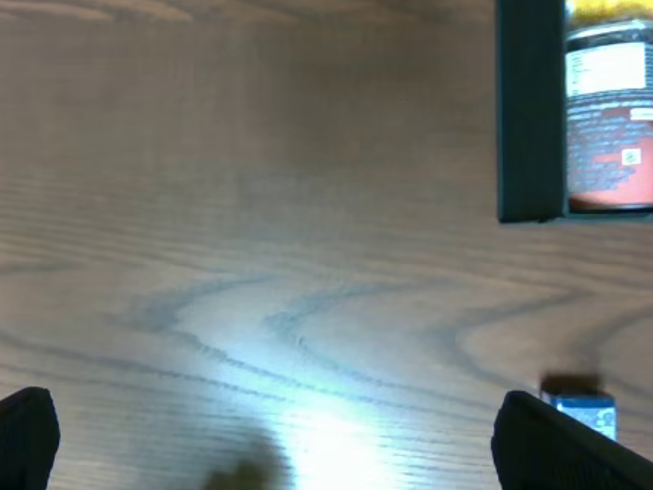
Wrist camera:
To point right at the can at (615, 52), I need to shift 18.8 centimetres to the right and 5.4 centimetres up.
Only counting the approach direction, the can at (615, 52) is forward of the fingertip plane by 20.7 centimetres.
